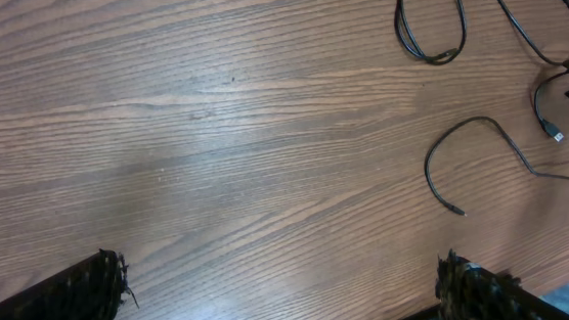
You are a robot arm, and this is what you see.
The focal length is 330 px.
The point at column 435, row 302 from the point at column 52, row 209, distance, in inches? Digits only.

20.8

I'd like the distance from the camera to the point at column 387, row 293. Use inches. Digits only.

19.0

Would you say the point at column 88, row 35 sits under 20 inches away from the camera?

yes

